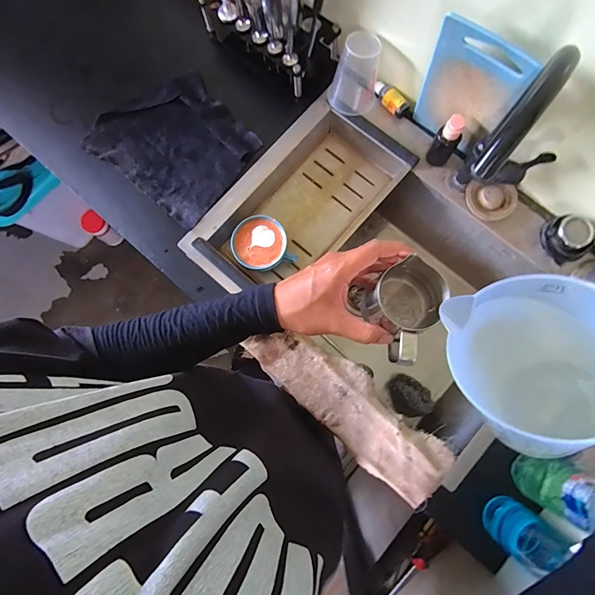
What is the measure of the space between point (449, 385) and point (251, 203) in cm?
54.2

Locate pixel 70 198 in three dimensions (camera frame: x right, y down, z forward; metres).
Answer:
(-0.856, -0.372, 1.343)

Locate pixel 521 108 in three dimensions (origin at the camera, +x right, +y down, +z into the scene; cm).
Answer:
(19.0, -16.1, 30.3)

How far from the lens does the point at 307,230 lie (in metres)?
0.679

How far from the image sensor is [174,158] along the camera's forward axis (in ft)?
2.163

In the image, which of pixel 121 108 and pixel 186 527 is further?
pixel 121 108

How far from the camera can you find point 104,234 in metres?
1.524

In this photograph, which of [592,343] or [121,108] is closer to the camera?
[592,343]

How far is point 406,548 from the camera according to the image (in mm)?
710

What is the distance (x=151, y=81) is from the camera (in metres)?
0.705

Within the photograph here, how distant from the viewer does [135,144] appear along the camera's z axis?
66.4cm

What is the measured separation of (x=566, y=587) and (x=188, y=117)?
77.7 centimetres

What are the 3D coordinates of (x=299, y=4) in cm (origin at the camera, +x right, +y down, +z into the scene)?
(0.4, -48.0, 58.5)

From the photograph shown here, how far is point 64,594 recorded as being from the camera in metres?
0.150

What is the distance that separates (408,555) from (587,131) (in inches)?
30.68

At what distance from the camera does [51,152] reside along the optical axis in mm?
672

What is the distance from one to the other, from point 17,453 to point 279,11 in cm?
68.8

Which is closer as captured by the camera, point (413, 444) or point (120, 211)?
point (413, 444)

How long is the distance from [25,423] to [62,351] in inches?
5.10

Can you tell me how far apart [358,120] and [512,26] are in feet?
0.874

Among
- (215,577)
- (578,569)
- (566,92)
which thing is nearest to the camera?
(215,577)

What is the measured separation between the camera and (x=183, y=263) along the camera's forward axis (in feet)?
2.090

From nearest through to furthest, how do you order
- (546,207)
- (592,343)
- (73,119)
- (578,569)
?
(578,569), (592,343), (546,207), (73,119)
